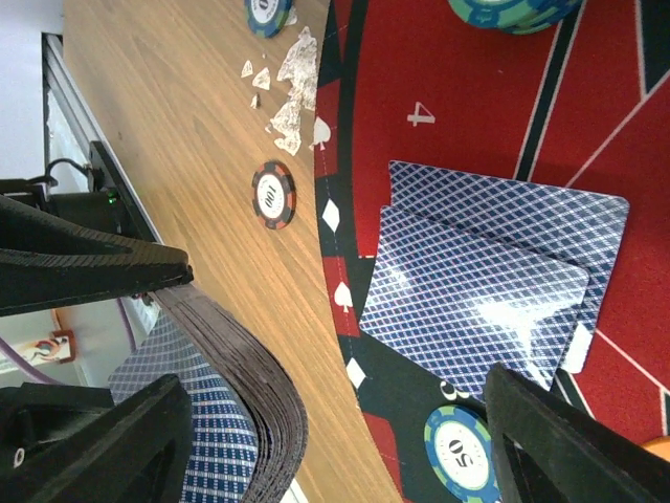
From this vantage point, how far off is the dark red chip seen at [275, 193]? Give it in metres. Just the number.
0.239

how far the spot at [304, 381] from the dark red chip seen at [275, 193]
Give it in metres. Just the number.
0.118

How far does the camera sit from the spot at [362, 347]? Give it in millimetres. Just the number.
210

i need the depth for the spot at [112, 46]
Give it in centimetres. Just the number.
39.1

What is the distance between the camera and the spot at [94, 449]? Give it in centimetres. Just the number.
6.1

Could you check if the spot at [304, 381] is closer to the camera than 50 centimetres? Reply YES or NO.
YES.

